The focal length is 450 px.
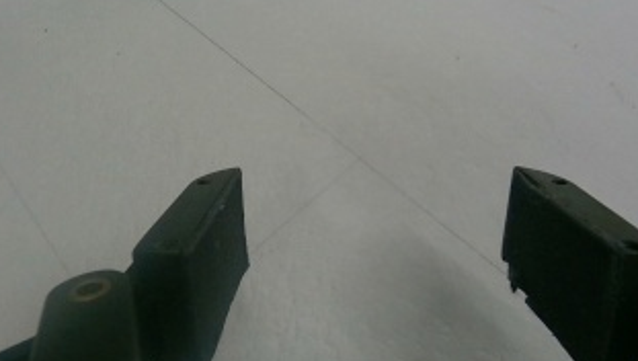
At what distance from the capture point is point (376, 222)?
0.14m

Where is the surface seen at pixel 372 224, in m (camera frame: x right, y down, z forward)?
(0.017, 0.014, 0.141)

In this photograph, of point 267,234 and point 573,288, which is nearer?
point 573,288

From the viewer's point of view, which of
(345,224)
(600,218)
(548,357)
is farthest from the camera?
(345,224)

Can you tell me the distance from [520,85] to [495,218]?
0.194ft

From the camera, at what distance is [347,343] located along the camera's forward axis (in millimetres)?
123

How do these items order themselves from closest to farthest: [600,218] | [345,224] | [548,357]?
[600,218]
[548,357]
[345,224]

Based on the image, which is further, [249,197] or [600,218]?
[249,197]

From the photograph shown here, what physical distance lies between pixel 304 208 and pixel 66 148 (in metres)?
0.09

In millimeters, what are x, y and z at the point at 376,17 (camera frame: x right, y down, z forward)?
(25, -71, 191)

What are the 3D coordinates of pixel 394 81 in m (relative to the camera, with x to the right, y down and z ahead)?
(0.030, -0.039, 0.171)

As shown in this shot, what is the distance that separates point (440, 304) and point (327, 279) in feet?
0.11

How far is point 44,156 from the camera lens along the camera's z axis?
0.17 metres

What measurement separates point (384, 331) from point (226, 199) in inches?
2.52

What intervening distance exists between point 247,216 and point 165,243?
0.252 feet

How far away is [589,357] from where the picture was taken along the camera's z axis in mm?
71

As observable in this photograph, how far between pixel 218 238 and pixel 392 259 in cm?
6.8

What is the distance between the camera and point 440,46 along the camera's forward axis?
0.587 ft

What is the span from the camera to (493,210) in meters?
0.14

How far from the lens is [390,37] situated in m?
0.18

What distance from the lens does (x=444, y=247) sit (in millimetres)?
135

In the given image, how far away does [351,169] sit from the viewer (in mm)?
152

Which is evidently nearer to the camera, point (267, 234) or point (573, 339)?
point (573, 339)
